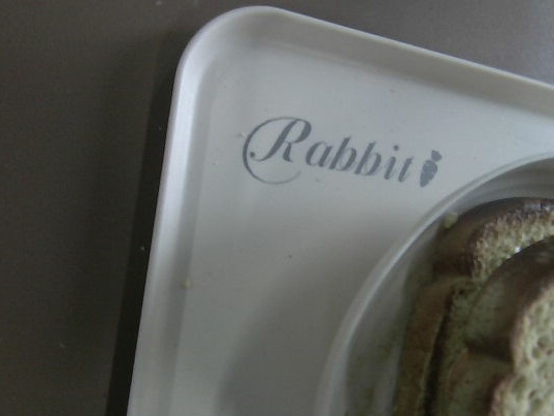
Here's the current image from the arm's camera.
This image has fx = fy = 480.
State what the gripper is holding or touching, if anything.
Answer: Nothing that can be seen
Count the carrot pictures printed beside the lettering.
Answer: There is one carrot picture beside the lettering.
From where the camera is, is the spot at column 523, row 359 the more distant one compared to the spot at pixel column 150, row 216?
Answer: no
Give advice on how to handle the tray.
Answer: Keep the tray level when lifting it so that nothing on it slides or spills.
